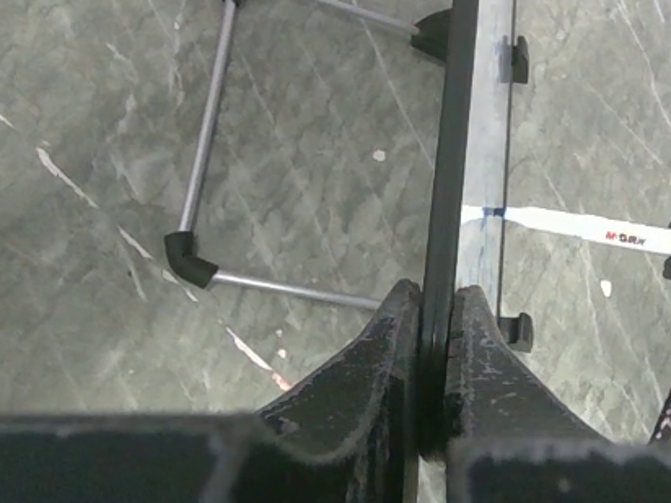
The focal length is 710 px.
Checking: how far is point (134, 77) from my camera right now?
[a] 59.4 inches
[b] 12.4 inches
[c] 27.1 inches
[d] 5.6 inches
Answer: b
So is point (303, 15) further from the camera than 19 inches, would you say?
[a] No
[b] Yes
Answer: a
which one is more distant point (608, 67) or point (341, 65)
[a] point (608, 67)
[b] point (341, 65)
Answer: a
